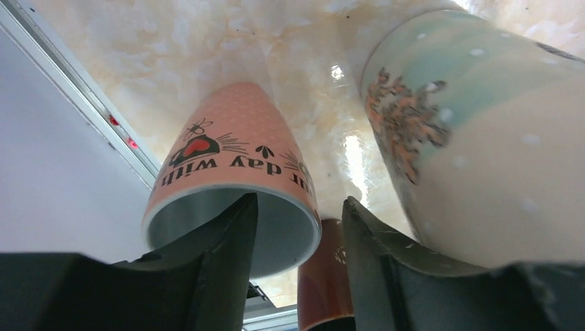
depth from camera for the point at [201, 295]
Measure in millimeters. 67 mm.
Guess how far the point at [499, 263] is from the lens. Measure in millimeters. 71 mm.
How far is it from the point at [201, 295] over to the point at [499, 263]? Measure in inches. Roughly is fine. 3 in.
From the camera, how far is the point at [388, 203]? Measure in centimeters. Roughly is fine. 26 cm.
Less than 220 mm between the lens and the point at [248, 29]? Yes.
